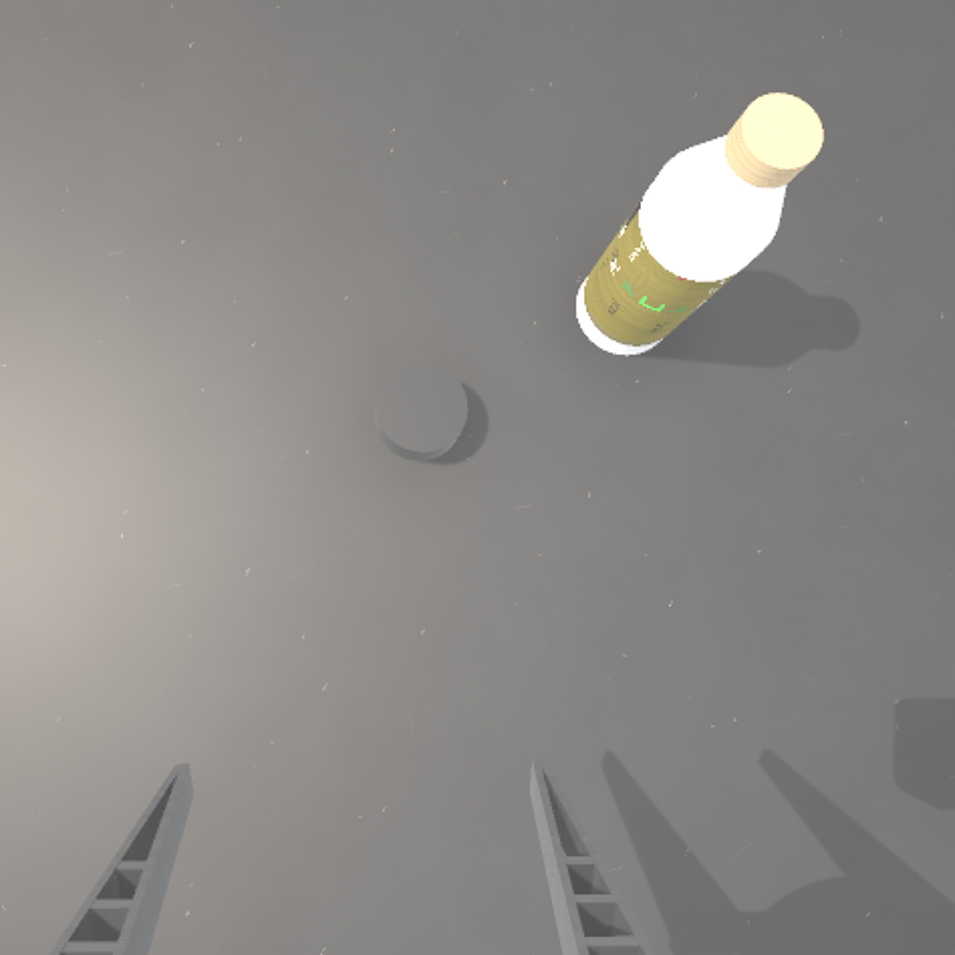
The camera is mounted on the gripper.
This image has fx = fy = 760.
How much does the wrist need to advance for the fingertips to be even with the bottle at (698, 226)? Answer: Approx. 21.0 cm
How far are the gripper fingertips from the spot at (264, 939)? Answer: Approx. 28.3 cm
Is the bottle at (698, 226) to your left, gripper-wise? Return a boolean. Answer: False
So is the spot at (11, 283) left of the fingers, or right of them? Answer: Left
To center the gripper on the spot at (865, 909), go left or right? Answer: Right
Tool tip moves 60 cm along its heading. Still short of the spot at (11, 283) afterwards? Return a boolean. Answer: False
